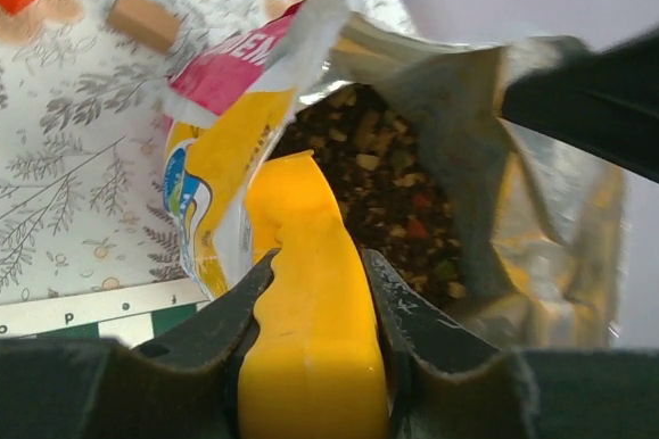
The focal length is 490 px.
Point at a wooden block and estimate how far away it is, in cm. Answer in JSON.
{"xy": [139, 18], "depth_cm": 38.3}
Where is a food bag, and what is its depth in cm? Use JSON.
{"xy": [532, 197], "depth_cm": 24.8}
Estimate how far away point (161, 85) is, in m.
0.410
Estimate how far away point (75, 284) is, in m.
0.330
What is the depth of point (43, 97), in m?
0.345
